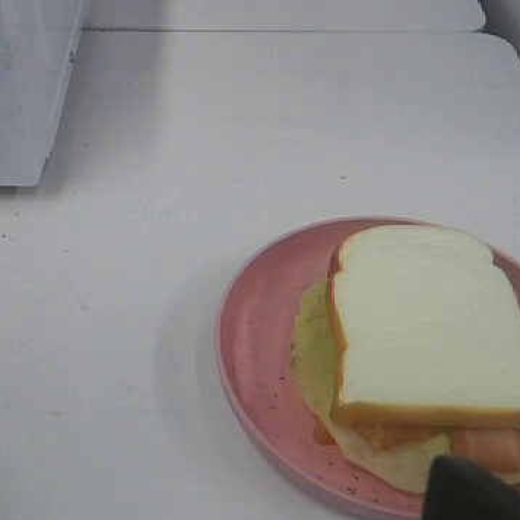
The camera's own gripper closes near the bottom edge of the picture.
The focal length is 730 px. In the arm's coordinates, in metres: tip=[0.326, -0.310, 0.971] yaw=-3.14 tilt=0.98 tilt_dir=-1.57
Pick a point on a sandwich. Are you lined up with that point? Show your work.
Sandwich: at (418, 364)
Where the gripper would land, going straight down: below the image
Gap right in the image ≈ 0.113 m
Gap up in the image ≈ 0.154 m
Image right, in the arm's axes = (cos(yaw), sin(yaw)) = (cos(-3.14), sin(-3.14)) = (-1.000, -0.002)
Image up, in the arm's axes = (-sin(yaw), cos(yaw)) = (0.002, -1.000)
Move = gap right × image right + gap up × image up = 0.113 × (-1.000, -0.002) + 0.154 × (0.002, -1.000) = (-0.113, -0.154) m
Target = tip + move = (0.326, -0.310) + (-0.113, -0.154) = (0.213, -0.464) m
Distance to move = √((-0.113)² + (-0.154)²) = 0.191 m
Lined up (within 0.02 m)? 0.191 ≥ 0.02, so no
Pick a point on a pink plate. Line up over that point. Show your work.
Pink plate: at (262, 298)
Where the gripper would land, going straight down: below the image
Gap right in the image ≈ 0.040 m
Gap up in the image ≈ 0.229 m
Image right, in the arm's axes = (cos(yaw), sin(yaw)) = (cos(-3.14), sin(-3.14)) = (-1.000, -0.002)
Image up, in the arm's axes = (-sin(yaw), cos(yaw)) = (0.002, -1.000)
Move = gap right × image right + gap up × image up = 0.040 × (-1.000, -0.002) + 0.229 × (0.002, -1.000) = (-0.040, -0.229) m
Target = tip + move = (0.326, -0.310) + (-0.040, -0.229) = (0.286, -0.539) m
Distance to move = √((-0.040)² + (-0.229)²) = 0.232 m
Already lined up (within 0.02 m)? 0.232 ≥ 0.02, so no
